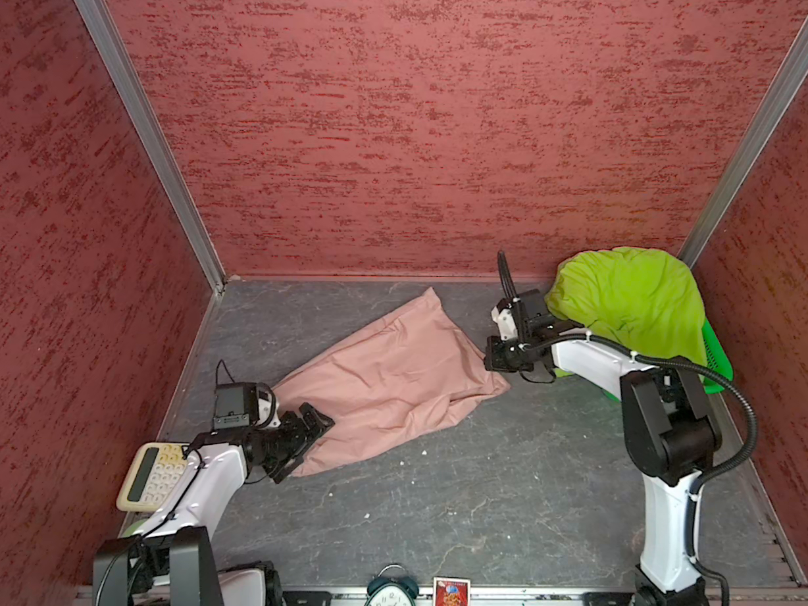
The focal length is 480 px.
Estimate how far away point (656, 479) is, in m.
0.575
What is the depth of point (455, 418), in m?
0.971
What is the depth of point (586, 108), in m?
0.914
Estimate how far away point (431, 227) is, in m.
1.130
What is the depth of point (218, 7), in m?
0.786
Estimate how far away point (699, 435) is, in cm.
56.3
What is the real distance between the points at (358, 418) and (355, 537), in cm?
21.9
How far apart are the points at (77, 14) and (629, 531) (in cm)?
127.5
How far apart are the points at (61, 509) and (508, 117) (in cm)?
101.7
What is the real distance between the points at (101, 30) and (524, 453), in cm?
105.7
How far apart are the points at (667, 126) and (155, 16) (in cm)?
95.6
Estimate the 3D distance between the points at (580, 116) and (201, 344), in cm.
98.5
